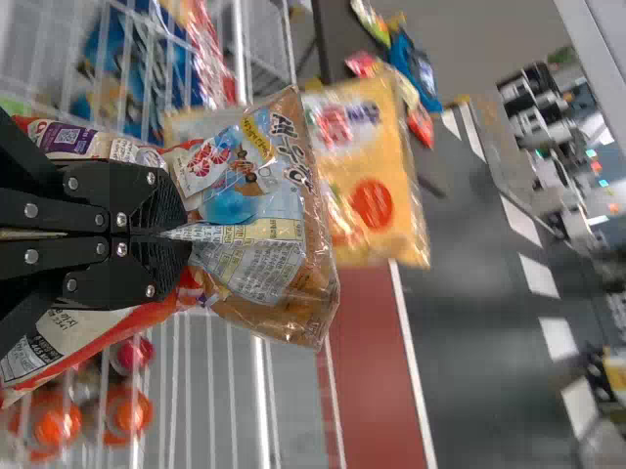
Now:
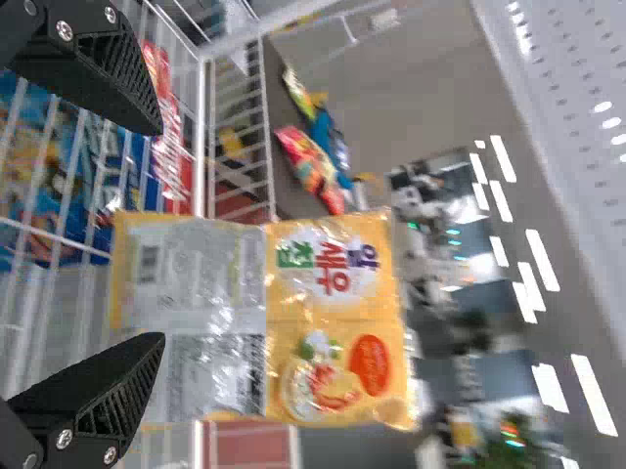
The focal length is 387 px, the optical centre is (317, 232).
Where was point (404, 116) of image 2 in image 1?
[500, 20]
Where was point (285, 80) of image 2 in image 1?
[353, 8]
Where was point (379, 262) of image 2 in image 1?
[380, 114]
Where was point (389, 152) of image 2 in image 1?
[488, 67]
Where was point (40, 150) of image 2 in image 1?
[120, 91]
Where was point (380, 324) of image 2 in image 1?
[379, 167]
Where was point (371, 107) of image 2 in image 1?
[458, 19]
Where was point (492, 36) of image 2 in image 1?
out of view
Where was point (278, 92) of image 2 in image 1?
[347, 23]
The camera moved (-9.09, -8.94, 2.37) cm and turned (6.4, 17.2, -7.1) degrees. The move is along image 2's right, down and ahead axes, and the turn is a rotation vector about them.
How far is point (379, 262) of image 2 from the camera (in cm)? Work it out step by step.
Same point in image 1: (380, 114)
Lens distortion: small
Corrected for the turn = (380, 114) rotated by (-6.4, -17.2, 7.1) degrees = (274, 162)
Shift in x = 274 - 379 = -105 px
Pixels from centre = 274 - 317 = -43 px
Depth = (focal length * move right - pixels from centre * move ahead) / shift = (387 * (-9.09) - (-43) * 2.37) / (-105) = (-3517.83 - (-101.91)) / (-105) = -3415.92 / (-105) = 32.5 cm
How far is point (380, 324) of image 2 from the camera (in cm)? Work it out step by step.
Same point in image 1: (379, 167)
Lens distortion: small
Corrected for the turn = (379, 167) rotated by (-6.4, -17.2, 7.1) degrees = (267, 212)
Shift in x = 267 - 380 = -113 px
Pixels from centre = 267 - 317 = -50 px
Depth = (focal length * move right - pixels from centre * move ahead) / shift = (387 * (-9.09) - (-50) * 2.37) / (-113) = (-3517.83 - (-118.5)) / (-113) = -3399.33 / (-113) = 30.1 cm
